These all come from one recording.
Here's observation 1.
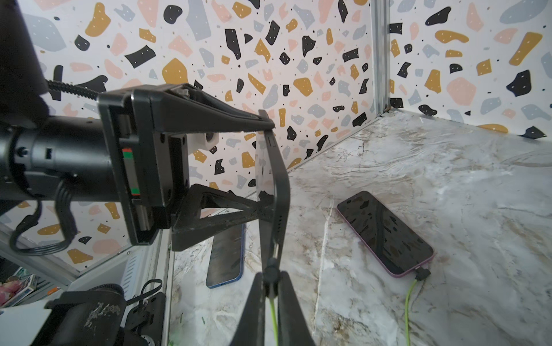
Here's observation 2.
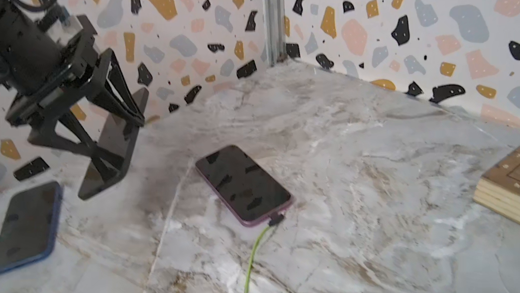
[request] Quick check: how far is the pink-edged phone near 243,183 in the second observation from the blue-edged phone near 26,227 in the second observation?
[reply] ~11.5 inches
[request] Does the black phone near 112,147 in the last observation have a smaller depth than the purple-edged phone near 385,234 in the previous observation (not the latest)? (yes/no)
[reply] No
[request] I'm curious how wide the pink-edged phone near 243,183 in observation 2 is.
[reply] ~2.8 inches
